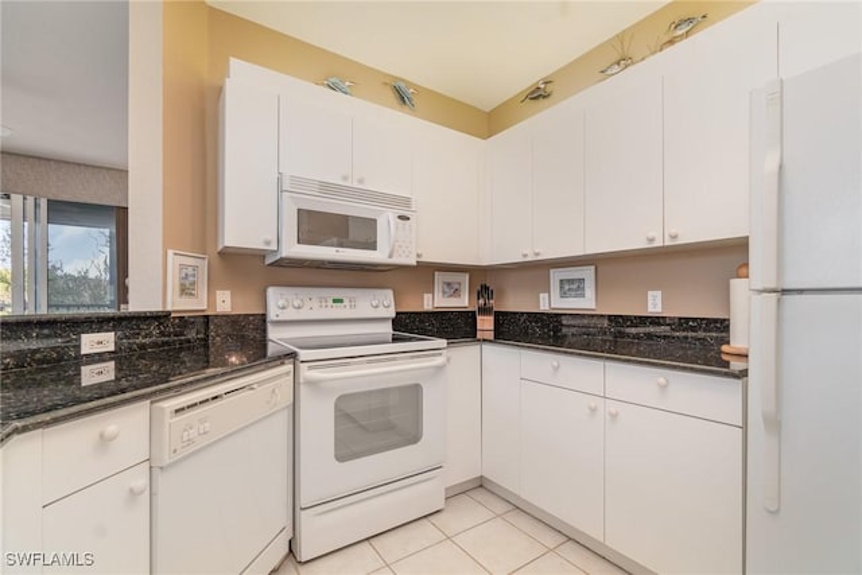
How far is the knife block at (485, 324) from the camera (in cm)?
246.9
